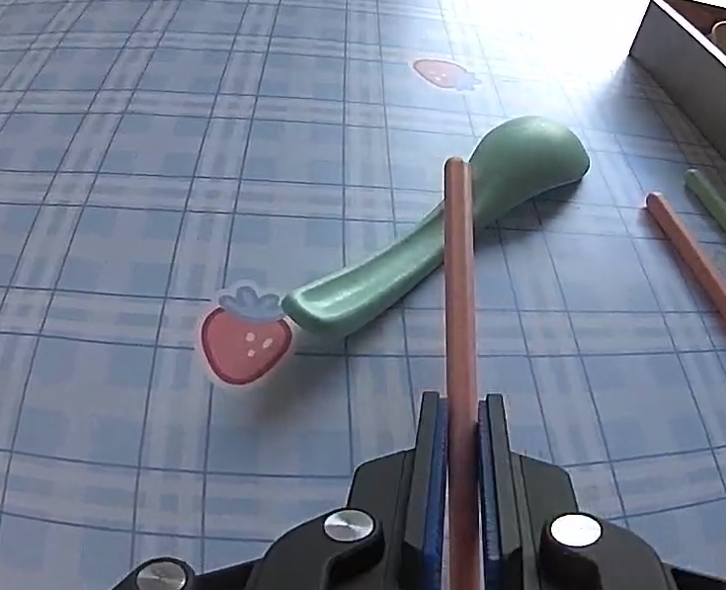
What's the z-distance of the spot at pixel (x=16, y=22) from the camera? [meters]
0.255
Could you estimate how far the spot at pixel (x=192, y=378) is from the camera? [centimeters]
15.3
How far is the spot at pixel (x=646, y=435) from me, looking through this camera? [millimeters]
154
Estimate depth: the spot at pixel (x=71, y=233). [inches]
6.9
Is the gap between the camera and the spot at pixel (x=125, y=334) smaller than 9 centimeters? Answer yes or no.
No.
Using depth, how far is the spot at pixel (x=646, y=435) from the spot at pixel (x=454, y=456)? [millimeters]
73
